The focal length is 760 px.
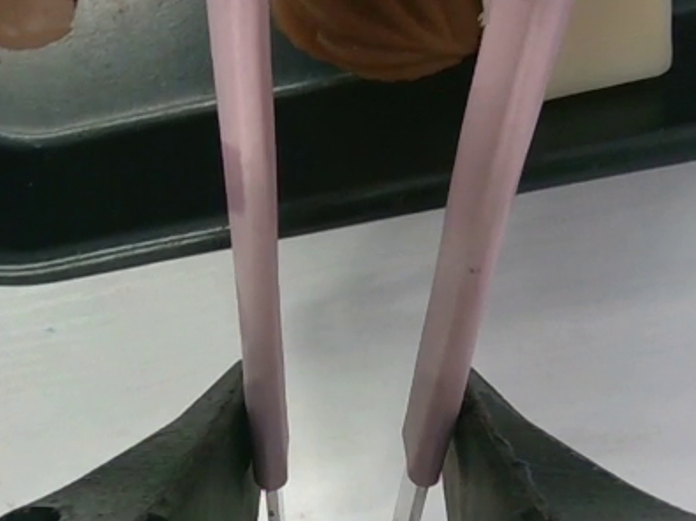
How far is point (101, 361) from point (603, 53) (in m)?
0.125

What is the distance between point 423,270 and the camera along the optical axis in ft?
0.526

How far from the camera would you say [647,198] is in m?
0.150

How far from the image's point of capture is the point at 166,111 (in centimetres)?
13.8

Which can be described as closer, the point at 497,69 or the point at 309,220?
the point at 497,69

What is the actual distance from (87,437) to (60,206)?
3.11 inches

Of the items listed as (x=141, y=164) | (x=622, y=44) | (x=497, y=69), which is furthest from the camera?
(x=141, y=164)

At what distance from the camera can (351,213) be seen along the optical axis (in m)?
0.122

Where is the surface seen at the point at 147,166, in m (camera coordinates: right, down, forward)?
(-0.035, -0.016, 0.134)

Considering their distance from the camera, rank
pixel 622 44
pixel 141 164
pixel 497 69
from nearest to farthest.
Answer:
1. pixel 497 69
2. pixel 622 44
3. pixel 141 164

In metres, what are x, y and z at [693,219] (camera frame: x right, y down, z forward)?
(0.070, -0.008, 0.153)

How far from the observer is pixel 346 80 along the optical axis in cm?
13.3

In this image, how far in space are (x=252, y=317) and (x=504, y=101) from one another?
1.81 inches

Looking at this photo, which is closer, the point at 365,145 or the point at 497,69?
the point at 497,69

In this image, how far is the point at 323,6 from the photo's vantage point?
0.113m

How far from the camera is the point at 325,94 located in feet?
0.437

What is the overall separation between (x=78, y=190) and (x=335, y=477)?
0.105 metres

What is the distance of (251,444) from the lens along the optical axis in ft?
0.392

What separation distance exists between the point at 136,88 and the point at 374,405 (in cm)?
9.2

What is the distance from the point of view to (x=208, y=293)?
16.3cm

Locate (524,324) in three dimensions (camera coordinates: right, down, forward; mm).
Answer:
(39, 14, 169)

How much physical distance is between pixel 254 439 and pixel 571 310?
3.17 inches

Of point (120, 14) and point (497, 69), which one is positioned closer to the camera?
point (497, 69)
